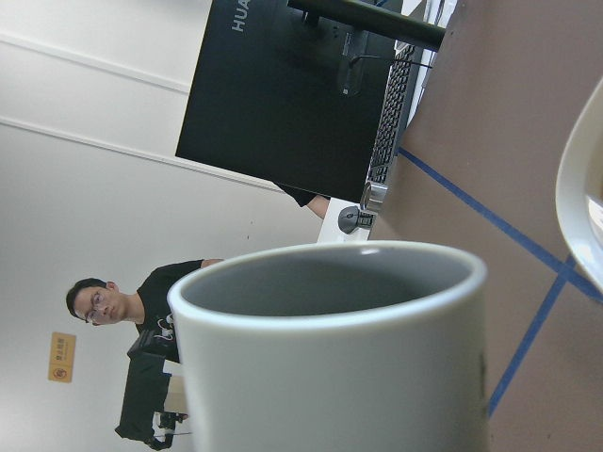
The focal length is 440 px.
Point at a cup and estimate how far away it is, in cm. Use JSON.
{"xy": [318, 347], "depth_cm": 9.6}
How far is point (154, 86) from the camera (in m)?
2.453
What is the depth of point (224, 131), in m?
0.690
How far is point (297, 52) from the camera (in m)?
0.716
